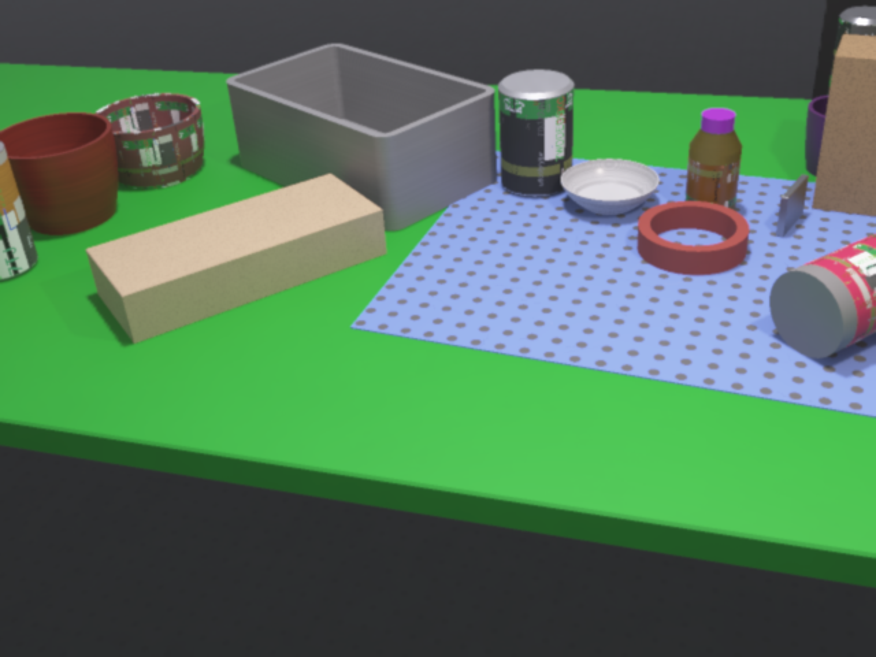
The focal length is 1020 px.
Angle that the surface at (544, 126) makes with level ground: 90°
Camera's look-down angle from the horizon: 33°
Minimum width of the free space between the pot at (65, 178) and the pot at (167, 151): 0.5 centimetres
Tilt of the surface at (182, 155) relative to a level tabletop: 81°
